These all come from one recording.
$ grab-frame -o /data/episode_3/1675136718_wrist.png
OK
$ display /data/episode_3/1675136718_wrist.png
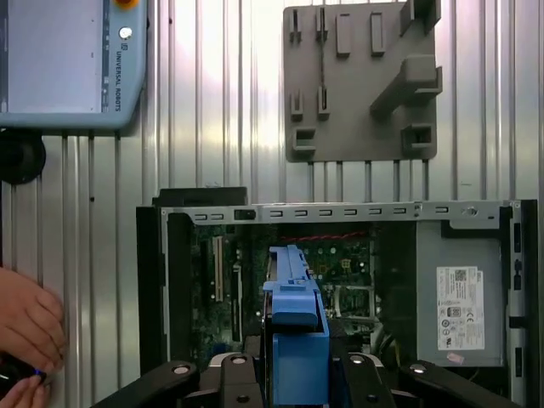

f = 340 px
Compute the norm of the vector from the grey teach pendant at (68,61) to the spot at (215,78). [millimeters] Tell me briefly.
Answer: Roughly 199 millimeters.
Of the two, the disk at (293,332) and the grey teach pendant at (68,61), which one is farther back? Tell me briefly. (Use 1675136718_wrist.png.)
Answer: The grey teach pendant is further.
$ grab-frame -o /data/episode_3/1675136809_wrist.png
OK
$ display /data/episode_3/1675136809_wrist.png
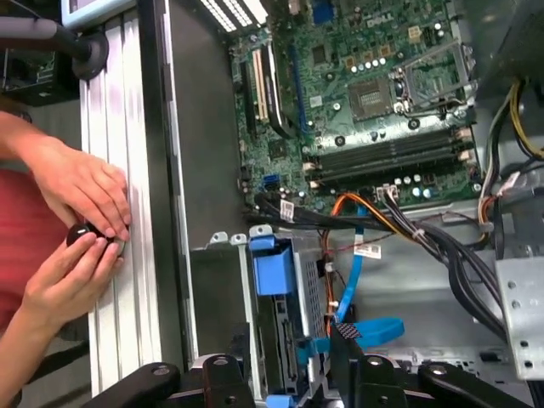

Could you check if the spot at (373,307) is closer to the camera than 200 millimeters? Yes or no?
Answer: No
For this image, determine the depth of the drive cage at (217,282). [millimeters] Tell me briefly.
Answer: 321 millimeters.
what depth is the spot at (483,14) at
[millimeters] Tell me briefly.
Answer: That's 258 millimeters.
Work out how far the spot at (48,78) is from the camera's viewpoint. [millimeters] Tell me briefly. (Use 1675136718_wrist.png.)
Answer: I'd say 457 millimeters.
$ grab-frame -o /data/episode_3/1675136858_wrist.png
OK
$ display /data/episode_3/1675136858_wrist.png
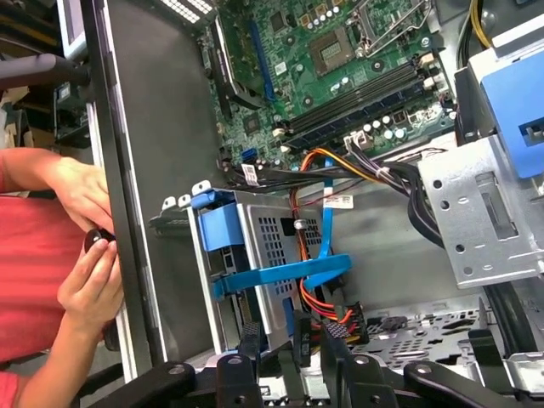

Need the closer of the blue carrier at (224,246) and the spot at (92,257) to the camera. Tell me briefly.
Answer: It looks like the blue carrier at (224,246) is nearer.
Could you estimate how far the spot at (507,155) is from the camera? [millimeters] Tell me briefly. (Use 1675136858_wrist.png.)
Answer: About 139 millimeters.
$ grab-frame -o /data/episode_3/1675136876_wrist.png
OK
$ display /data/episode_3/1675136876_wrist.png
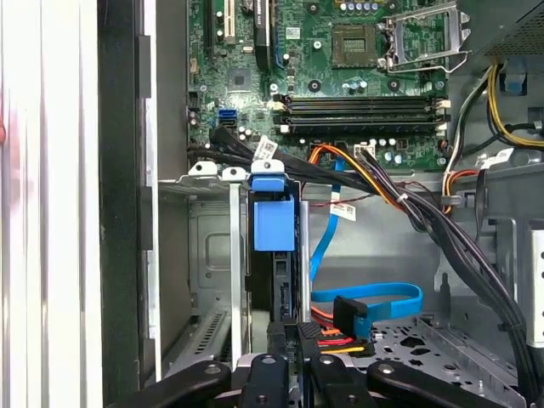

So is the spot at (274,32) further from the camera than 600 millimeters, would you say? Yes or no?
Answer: No
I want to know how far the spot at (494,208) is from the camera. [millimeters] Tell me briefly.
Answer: 255 millimeters from the camera.
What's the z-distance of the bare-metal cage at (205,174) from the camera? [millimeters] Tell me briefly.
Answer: 179 millimeters or so.
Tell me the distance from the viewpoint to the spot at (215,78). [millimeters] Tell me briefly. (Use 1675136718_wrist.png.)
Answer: Approximately 478 millimeters.
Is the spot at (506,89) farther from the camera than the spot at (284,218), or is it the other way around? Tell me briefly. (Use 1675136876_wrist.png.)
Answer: the spot at (506,89)
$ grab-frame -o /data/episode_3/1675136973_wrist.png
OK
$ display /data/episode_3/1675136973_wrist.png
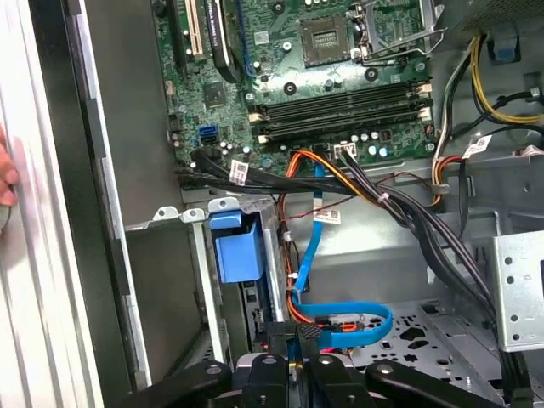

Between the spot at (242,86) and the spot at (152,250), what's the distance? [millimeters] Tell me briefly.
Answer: ~174 millimeters
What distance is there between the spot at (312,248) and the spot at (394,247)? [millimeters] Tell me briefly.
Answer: Around 108 millimeters, point to point.
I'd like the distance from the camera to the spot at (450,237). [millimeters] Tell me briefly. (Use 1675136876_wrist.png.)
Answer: Maybe 230 millimeters.
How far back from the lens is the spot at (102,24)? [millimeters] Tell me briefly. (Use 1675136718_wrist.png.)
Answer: Maybe 448 millimeters.
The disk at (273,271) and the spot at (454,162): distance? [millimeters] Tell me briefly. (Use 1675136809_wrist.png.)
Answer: I'd say 214 millimeters.
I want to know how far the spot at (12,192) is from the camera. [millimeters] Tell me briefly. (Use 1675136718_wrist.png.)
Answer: Maybe 498 millimeters.
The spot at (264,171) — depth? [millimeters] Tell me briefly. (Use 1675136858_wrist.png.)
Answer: Around 296 millimeters.
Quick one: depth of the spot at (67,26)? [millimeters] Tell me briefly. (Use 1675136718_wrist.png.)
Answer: The depth is 452 millimeters.
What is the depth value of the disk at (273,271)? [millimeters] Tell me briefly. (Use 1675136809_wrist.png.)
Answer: The camera is 234 millimeters from the disk at (273,271).
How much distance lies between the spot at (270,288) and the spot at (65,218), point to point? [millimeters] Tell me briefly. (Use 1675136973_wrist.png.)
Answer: About 288 millimeters apart.
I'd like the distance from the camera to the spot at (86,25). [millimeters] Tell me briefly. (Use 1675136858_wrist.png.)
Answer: The spot at (86,25) sits about 296 millimeters away.
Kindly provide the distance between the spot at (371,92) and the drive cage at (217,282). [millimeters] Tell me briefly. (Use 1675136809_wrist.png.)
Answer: About 252 millimeters apart.
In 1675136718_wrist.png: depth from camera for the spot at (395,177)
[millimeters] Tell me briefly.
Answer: The spot at (395,177) sits about 469 millimeters away.
